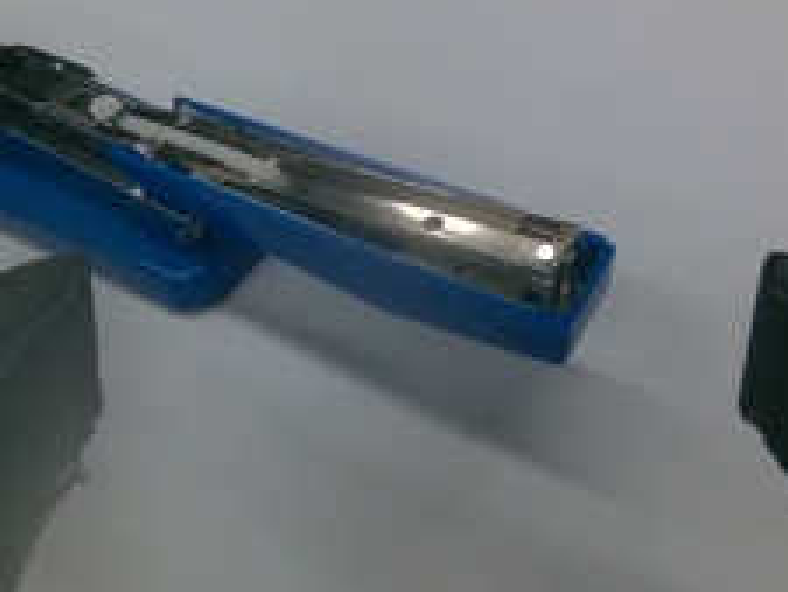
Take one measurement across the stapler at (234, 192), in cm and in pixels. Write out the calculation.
Physical size: about 4.6 cm
Opposite edges: (194, 310), (259, 124)
Size in the image = sqrt((259 - 194)^2 + (310 - 124)^2) = 197 px
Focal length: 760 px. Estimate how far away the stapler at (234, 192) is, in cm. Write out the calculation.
Depth = focal length * physical size / size in the image = 760 * 4.6 / 197 = 17.7 cm
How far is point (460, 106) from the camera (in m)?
0.23
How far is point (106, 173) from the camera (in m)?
0.19
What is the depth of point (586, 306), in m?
0.14
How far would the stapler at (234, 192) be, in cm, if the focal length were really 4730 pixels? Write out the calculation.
Depth = focal length * physical size / size in the image = 4730 * 4.6 / 197 = 110.4 cm
